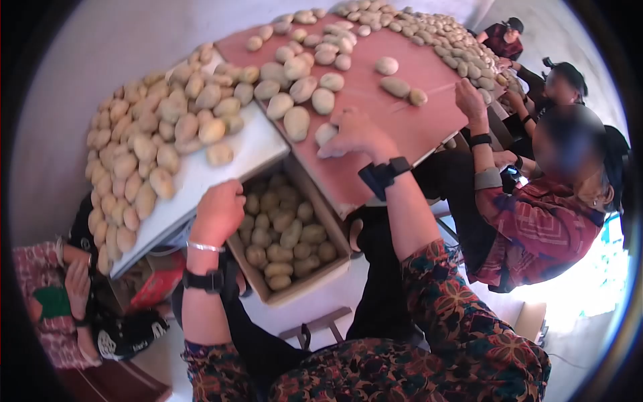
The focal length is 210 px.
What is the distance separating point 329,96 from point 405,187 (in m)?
0.28

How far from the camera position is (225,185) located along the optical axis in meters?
0.30

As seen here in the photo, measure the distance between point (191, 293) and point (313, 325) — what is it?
59.4cm

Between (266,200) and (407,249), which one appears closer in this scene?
(407,249)

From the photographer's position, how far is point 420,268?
25.7 centimetres

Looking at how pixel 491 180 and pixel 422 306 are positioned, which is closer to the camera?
pixel 422 306

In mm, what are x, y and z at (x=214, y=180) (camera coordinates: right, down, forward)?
(-228, -50, 391)

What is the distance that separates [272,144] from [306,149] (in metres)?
0.08

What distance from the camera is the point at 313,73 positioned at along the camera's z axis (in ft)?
1.56

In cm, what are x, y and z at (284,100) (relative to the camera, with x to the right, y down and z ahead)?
(-8.3, -22.6, 40.4)

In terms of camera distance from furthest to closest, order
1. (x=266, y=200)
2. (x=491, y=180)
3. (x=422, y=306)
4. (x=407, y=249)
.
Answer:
1. (x=266, y=200)
2. (x=491, y=180)
3. (x=407, y=249)
4. (x=422, y=306)

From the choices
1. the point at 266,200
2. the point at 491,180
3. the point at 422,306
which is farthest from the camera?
the point at 266,200

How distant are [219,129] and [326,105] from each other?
0.24 m

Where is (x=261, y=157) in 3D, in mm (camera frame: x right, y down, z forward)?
(-127, -96, 410)

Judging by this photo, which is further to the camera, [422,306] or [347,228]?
[347,228]

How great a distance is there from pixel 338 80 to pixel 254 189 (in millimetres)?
459

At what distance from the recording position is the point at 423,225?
0.27m

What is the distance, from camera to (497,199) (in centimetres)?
34.0

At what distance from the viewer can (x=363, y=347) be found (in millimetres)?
258

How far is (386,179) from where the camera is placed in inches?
11.81

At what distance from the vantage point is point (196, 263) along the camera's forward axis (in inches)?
9.04

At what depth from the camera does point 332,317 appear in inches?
27.36

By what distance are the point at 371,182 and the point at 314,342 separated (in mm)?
584
